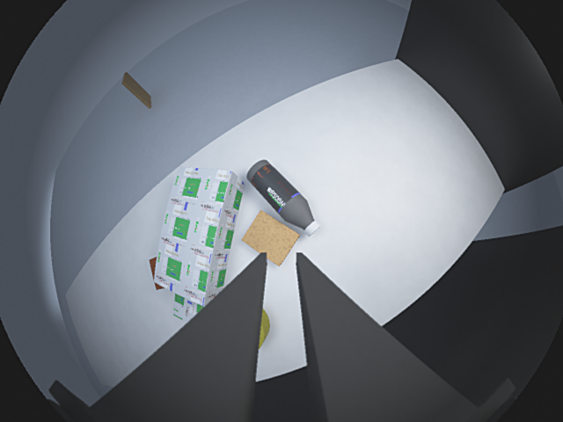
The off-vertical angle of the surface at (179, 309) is 90 degrees.
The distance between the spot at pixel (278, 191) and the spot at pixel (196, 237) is 0.167 meters.
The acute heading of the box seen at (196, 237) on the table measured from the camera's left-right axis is 79 degrees.
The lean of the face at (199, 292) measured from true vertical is 90 degrees.
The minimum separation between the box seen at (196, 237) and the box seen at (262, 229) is 0.025 meters.
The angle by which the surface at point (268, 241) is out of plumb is 90 degrees.
